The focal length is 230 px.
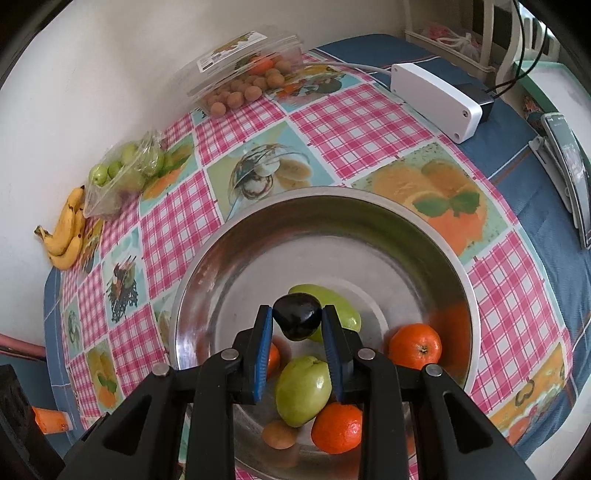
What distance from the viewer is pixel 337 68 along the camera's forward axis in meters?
0.257

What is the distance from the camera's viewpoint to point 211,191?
0.773ft

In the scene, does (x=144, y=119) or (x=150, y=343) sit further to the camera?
(x=144, y=119)

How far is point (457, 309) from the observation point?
0.118 meters

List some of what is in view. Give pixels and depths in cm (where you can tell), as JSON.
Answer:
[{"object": "green fruit", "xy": [342, 308]}, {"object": "orange", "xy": [338, 428], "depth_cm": 10.8}, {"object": "small brown fruit", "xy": [280, 435], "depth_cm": 12.6}]

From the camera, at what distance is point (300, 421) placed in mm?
118

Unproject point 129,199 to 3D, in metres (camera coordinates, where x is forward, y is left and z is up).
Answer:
(0.287, 0.267, 0.088)

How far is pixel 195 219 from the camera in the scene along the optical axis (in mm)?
231

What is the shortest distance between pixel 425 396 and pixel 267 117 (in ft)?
0.987

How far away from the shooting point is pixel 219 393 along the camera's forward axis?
5.7cm

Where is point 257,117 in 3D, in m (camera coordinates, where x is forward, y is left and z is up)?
(0.252, 0.048, 0.177)

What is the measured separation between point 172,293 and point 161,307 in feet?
0.079

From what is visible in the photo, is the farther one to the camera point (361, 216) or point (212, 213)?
point (212, 213)

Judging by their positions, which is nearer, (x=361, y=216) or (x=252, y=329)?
(x=252, y=329)

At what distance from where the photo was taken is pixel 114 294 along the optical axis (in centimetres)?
24.7

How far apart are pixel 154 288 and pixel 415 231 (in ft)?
0.859

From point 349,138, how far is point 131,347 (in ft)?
1.154

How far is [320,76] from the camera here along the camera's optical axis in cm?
25.6
